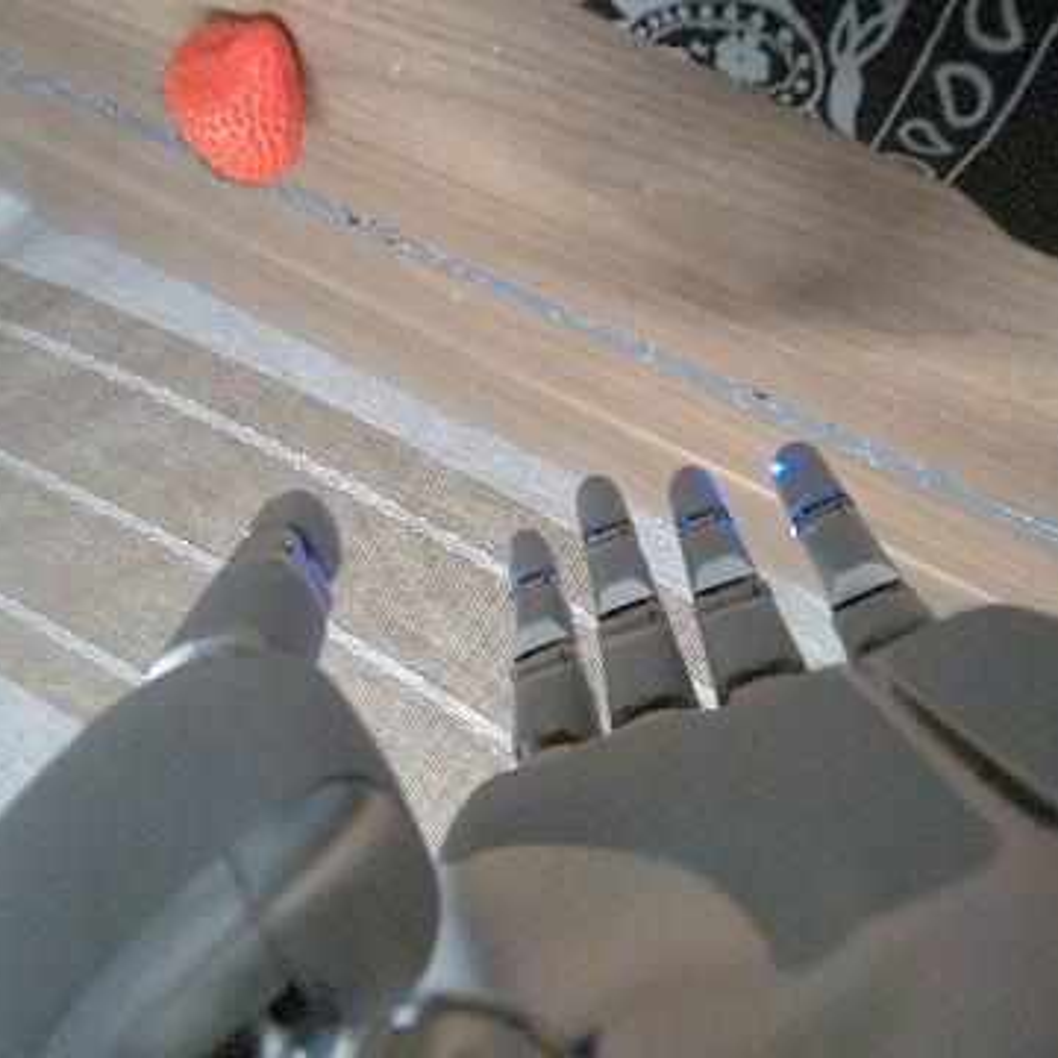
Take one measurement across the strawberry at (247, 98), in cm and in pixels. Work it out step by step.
Actual size ≈ 4.7 cm
Edges: (166, 98), (304, 98)
Size in pixels = 304 − 166 = 138 px
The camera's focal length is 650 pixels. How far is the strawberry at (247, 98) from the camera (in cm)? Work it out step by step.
Depth = focal length × actual size / size in pixels = 650 × 4.7 / 138 = 22.1 cm
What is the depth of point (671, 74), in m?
0.154
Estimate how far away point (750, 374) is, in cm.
26.4
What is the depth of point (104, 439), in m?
0.627
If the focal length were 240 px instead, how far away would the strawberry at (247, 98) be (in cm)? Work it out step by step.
Depth = focal length × actual size / size in pixels = 240 × 4.7 / 138 = 8.2 cm
